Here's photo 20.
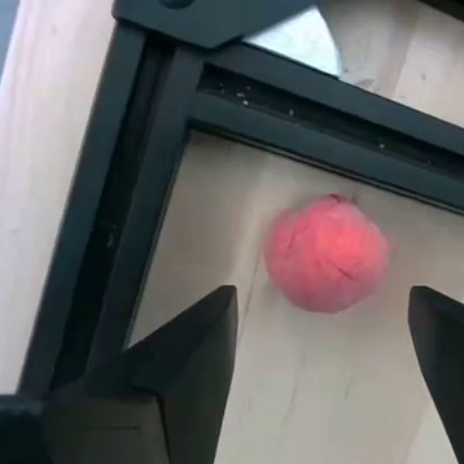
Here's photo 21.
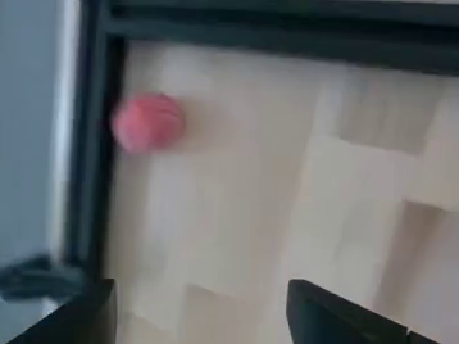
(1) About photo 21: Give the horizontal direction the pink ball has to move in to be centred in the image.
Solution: right
